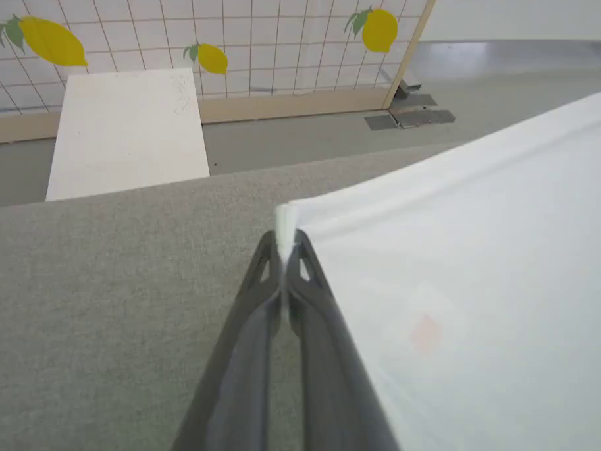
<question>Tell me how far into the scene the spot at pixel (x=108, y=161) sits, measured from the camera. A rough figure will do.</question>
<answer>Around 0.46 meters</answer>
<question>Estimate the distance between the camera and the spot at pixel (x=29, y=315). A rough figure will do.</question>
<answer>Around 0.14 meters</answer>
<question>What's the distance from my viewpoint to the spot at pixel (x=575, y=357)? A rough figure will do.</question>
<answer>Around 0.17 meters</answer>
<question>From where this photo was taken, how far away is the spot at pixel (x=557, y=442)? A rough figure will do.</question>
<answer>Around 0.15 meters</answer>
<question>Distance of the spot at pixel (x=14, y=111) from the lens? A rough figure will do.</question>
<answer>Around 0.56 meters</answer>
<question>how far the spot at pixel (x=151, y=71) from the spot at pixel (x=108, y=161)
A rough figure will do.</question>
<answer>Around 0.23 meters</answer>
